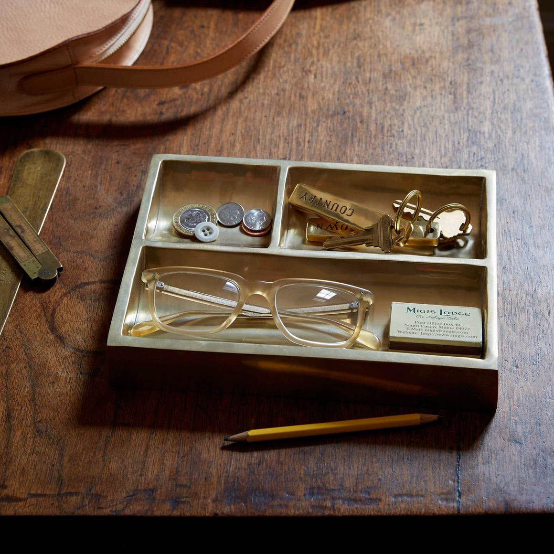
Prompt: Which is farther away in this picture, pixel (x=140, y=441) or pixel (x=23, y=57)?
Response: Looks like pixel (x=23, y=57).

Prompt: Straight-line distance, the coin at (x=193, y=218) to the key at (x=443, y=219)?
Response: Approximately 16.1cm.

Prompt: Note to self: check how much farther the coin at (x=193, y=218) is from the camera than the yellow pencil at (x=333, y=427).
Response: It's 8.3cm deeper.

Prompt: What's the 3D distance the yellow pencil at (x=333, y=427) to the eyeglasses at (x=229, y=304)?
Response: Approximately 10.1cm.

